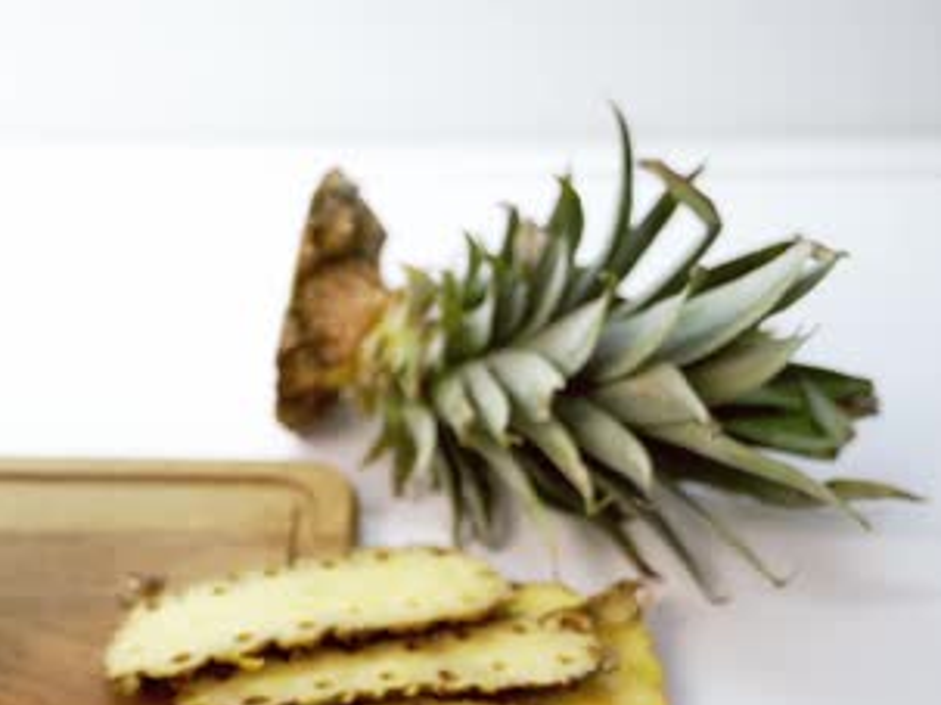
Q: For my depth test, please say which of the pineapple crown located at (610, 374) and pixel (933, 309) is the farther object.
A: Pixel (933, 309)
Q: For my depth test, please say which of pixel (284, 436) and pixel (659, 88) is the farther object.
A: Pixel (659, 88)
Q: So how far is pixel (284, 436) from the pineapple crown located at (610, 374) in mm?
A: Approx. 152 millimeters
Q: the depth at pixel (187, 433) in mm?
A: Approx. 1027 millimeters
